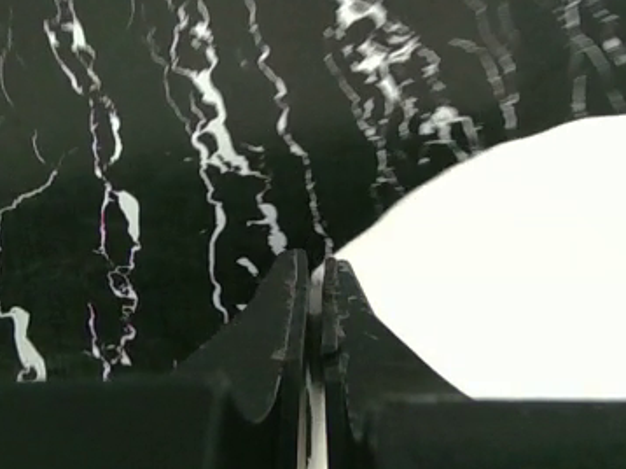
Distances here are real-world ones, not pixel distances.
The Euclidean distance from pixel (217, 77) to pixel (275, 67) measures 3.3 cm.
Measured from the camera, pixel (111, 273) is 33.1 cm away.
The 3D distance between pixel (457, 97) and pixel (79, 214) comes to 21.9 cm.
